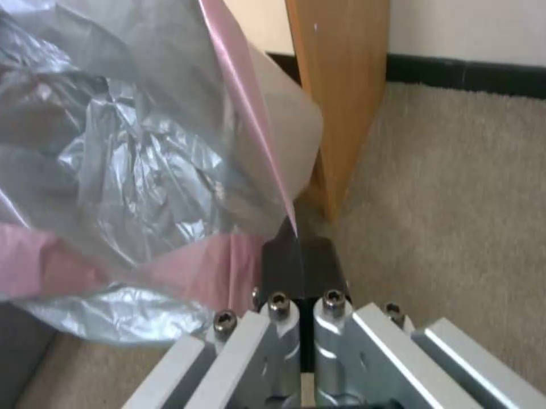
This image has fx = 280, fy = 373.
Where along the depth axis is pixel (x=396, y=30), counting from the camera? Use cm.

60.3

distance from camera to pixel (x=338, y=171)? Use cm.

52.5

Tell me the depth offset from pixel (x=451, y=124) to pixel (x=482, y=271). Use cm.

-12.9

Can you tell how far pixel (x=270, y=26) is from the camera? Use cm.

32.4

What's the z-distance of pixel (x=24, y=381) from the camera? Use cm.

57.8

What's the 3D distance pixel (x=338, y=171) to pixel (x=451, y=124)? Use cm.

27.0

